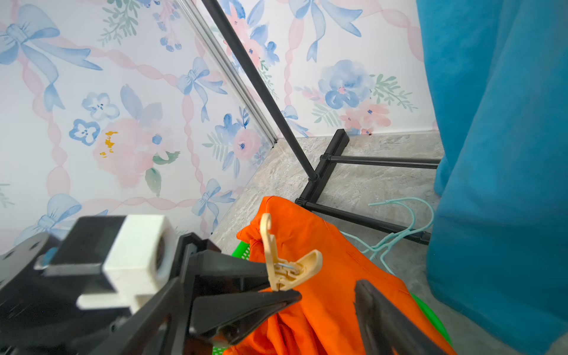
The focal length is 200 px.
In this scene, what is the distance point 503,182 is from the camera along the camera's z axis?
0.469ft

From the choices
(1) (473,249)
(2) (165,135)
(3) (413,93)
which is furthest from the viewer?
(2) (165,135)

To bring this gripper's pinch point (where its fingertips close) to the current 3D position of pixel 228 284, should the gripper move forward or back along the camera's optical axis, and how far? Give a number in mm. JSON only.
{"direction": "forward", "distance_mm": 69}

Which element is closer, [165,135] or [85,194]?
[85,194]

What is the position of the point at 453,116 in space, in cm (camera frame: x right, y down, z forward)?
(28.0, -8.8, 30.5)

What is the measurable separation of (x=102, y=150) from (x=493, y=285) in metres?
0.816

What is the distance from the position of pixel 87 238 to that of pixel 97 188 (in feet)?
1.962

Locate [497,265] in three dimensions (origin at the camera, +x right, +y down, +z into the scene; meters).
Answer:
(0.241, 0.087, 0.212)

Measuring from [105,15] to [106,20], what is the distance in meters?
0.011

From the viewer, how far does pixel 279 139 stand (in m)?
0.927

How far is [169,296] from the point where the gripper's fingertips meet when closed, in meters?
0.045

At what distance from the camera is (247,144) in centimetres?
87.2

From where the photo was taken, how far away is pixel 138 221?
107mm

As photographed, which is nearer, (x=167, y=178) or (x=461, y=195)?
(x=461, y=195)

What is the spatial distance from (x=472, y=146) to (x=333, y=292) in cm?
23.2

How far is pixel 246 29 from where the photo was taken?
0.615 metres

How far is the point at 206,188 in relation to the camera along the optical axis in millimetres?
766

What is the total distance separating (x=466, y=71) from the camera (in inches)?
10.32

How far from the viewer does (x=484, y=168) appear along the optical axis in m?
0.154

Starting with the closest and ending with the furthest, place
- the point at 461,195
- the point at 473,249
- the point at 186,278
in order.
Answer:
the point at 186,278 < the point at 461,195 < the point at 473,249

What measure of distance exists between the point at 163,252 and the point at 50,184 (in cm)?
61.4

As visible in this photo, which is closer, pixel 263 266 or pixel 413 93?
pixel 263 266

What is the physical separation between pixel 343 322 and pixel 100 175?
66.3 cm

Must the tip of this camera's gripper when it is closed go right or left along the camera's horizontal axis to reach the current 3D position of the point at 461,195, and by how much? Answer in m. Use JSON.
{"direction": "right", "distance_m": 0.174}

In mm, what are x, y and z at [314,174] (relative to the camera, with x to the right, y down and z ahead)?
(117, -8, 542)

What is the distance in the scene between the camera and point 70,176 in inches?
20.06

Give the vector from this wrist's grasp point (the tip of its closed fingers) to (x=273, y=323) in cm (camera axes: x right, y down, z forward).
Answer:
(0.2, 17.5, 23.5)
